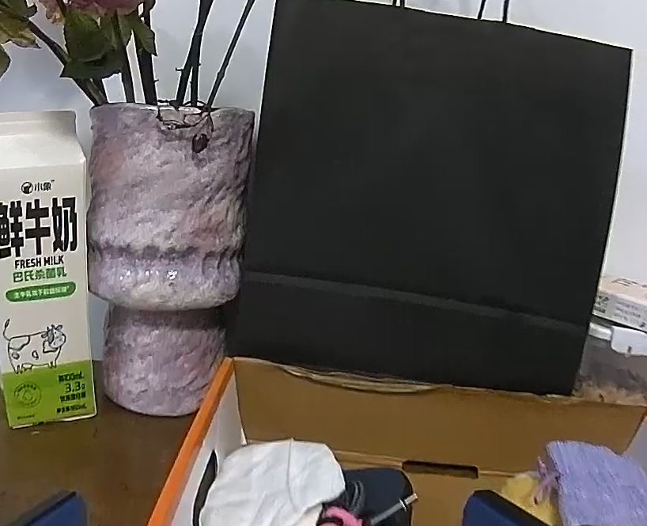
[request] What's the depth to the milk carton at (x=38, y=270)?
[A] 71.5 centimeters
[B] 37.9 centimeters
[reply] [B] 37.9 centimeters
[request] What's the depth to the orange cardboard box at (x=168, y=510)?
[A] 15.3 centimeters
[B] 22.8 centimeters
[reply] [B] 22.8 centimeters
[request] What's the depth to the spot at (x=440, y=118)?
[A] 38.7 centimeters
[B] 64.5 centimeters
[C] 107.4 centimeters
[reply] [A] 38.7 centimeters
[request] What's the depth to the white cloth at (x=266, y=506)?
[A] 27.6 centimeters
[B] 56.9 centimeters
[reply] [A] 27.6 centimeters
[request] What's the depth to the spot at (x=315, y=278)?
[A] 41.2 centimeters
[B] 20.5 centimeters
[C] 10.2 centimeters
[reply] [A] 41.2 centimeters
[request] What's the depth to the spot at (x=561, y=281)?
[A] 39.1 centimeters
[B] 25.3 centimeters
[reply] [A] 39.1 centimeters
